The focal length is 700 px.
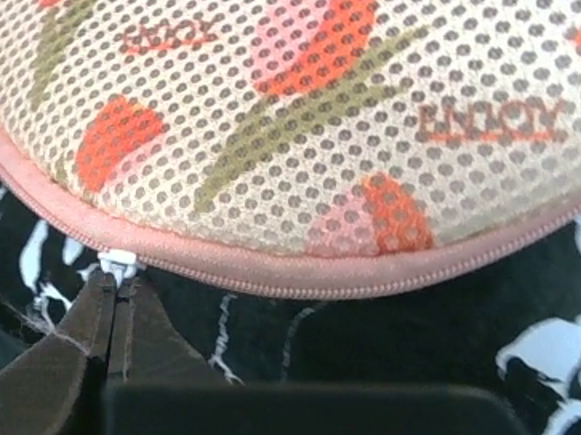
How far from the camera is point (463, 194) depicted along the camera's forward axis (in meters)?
0.12

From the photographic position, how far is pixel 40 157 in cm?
14.4

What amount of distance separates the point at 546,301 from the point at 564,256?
11 mm

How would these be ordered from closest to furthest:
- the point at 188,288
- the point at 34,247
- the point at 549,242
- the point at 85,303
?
the point at 85,303 → the point at 549,242 → the point at 188,288 → the point at 34,247

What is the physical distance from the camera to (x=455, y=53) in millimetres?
127

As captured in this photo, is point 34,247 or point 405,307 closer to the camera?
point 405,307

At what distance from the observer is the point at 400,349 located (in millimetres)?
185

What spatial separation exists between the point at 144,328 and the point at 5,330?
0.16 metres

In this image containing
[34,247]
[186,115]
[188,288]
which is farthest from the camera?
[34,247]

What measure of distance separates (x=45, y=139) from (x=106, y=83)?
1.8 centimetres

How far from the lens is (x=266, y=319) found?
19.8 centimetres

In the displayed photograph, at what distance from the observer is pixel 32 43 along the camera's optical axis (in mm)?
150

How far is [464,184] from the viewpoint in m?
0.12

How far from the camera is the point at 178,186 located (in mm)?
134

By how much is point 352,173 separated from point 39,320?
14.7 centimetres

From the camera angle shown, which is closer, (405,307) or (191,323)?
(405,307)

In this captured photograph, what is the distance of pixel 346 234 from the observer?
126 millimetres

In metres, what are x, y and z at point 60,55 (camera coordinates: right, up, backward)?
(-0.051, 0.036, -0.147)

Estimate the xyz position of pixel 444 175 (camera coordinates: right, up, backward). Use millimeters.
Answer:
(25, 7, -126)

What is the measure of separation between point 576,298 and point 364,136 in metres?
0.07

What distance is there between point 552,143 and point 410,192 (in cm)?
2.3

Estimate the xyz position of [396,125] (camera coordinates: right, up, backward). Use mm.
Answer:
(18, 16, -127)

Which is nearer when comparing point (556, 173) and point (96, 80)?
point (556, 173)
